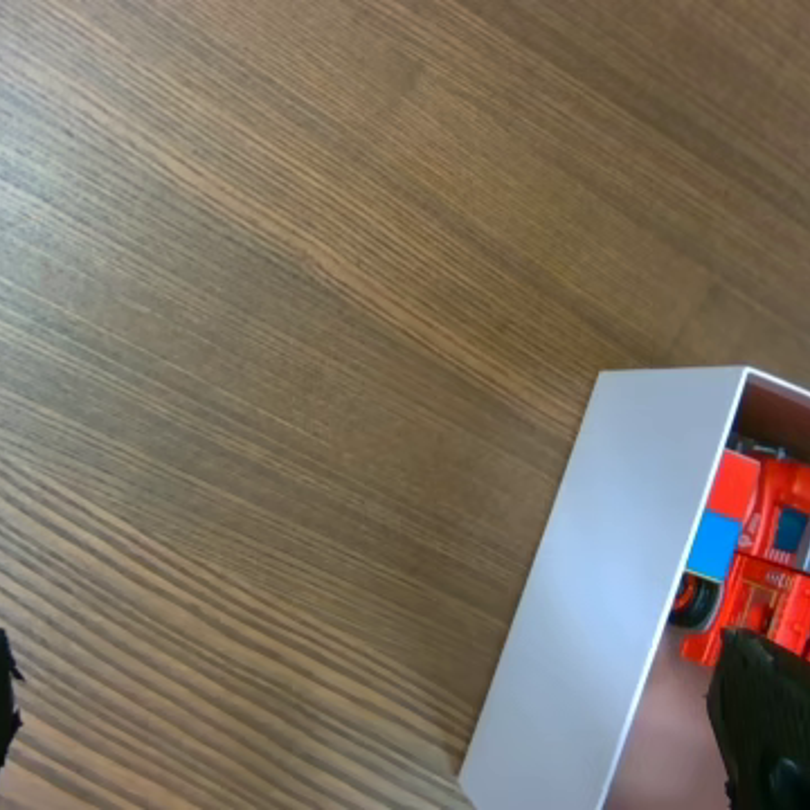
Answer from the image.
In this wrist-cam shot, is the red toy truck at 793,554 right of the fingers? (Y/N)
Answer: Y
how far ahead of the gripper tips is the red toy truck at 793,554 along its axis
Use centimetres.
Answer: 15.3
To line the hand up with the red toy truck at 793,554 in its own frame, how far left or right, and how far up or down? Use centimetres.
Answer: 16.3 right; 10.0 down
